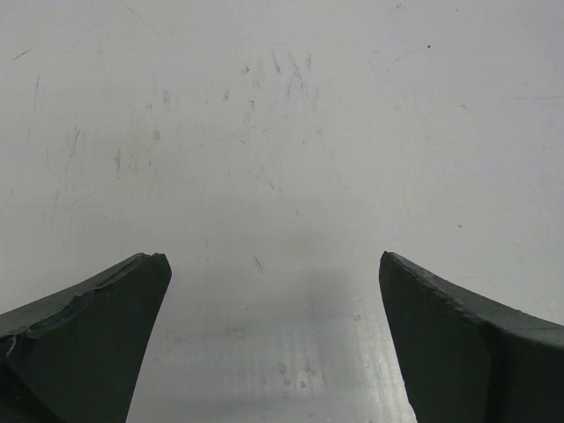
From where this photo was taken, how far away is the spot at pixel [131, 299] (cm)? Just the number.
11.9

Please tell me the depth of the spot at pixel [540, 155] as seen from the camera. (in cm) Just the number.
22.4

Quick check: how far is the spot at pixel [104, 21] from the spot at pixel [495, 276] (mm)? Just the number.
283

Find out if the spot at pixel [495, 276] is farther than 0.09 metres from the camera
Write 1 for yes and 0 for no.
1

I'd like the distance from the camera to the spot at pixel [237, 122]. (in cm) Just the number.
22.6

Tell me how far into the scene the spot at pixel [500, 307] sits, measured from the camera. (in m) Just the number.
0.093

